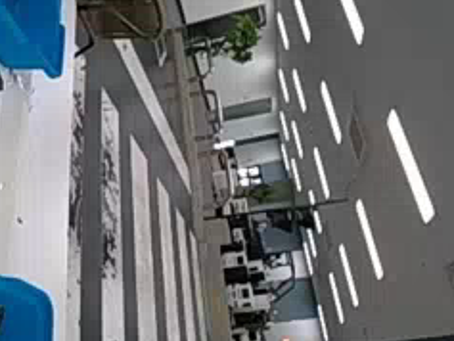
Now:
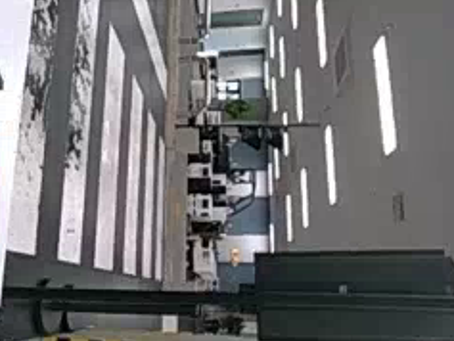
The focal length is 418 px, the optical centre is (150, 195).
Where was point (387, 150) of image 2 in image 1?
[426, 218]
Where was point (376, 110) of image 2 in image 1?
[403, 178]
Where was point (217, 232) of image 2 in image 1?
[263, 322]
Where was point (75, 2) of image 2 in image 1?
[97, 123]
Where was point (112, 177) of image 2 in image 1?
[148, 280]
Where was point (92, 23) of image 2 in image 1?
[114, 138]
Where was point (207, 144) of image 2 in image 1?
[238, 232]
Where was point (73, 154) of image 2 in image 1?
[109, 263]
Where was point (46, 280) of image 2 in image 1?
out of view
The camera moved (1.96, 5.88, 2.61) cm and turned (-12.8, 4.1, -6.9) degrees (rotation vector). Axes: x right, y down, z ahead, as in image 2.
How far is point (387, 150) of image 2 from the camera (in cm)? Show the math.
In image 1: (426, 218)
Lens distortion: small
Without the rotation = (426, 218) rotated by (12.8, -4.1, 6.9) degrees = (387, 155)
Disparity in y = 155 - 150 = 5 px, too small to triangulate
Estimated depth ≈ 418.4 cm
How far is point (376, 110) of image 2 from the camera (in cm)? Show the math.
In image 1: (403, 178)
Lens distortion: small
Without the rotation = (403, 178) rotated by (12.8, -4.1, 6.9) degrees = (375, 114)
Disparity in y = 114 - 110 = 4 px, too small to triangulate
Estimated depth ≈ 470.6 cm
